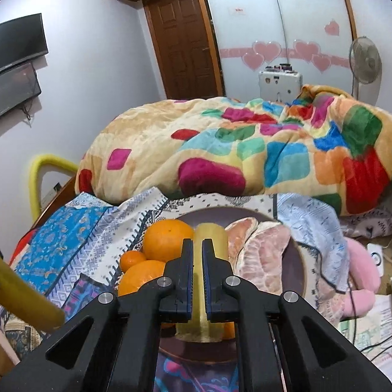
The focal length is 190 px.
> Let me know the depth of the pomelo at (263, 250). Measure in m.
0.178 m
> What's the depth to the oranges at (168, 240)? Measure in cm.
18.7 cm
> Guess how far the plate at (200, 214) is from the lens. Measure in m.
0.255 m
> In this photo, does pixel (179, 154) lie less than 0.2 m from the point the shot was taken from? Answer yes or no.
no
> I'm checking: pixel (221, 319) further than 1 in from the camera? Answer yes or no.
yes
